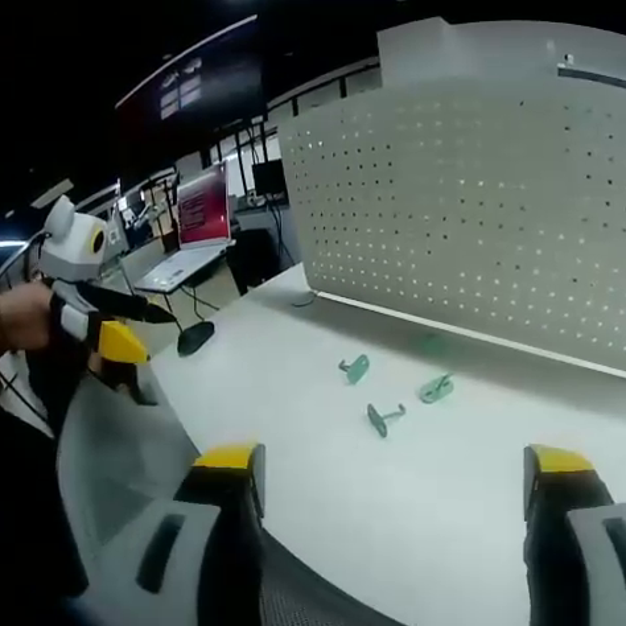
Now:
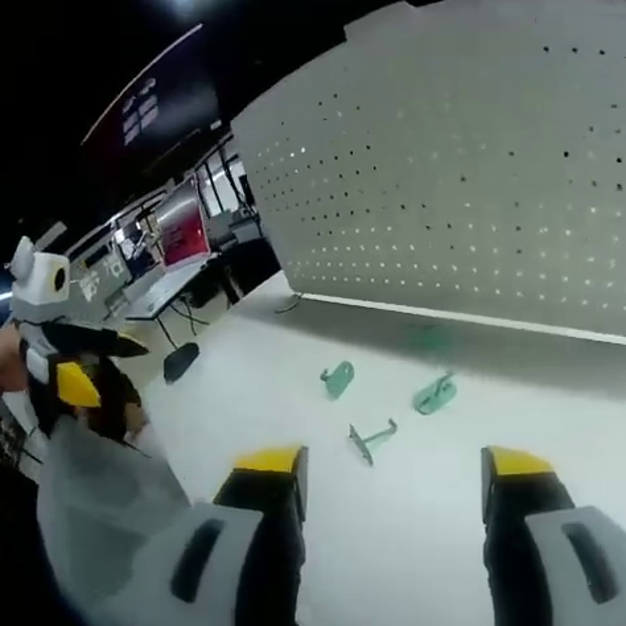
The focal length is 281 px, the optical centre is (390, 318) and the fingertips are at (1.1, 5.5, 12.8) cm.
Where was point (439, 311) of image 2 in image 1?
[440, 323]
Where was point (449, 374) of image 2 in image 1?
[448, 374]
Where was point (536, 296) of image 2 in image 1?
[523, 321]
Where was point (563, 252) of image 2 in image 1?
[549, 290]
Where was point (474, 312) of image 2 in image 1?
[470, 328]
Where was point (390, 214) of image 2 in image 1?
[414, 238]
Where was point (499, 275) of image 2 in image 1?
[497, 301]
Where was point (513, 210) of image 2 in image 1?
[514, 252]
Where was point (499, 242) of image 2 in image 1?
[500, 275]
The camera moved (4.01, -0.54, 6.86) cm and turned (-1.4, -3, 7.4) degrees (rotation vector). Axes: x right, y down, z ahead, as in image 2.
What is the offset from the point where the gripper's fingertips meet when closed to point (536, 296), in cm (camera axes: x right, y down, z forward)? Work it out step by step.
In image 1: (523, 321)
Lens distortion: too large to triangulate
Estimated depth ≈ 28.1 cm
Right of the camera ≈ 16.2 cm
Down from the camera ≈ -2.4 cm
Offset = (right, down, depth) - fingertips = (16.2, -2.4, 28.1) - (1.1, 5.5, 12.8) = (15.1, -7.9, 15.3) cm
Between the fingers? no
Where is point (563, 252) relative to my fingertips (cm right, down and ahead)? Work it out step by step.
In image 1: (549, 290)
Lens distortion: too large to triangulate
Estimated depth ≈ 23.6 cm
Right of the camera ≈ 17.2 cm
Down from the camera ≈ -6.5 cm
Offset = (right, down, depth) - fingertips = (17.2, -6.5, 23.6) - (1.1, 5.5, 12.8) = (16.1, -12.0, 10.8) cm
Between the fingers? no
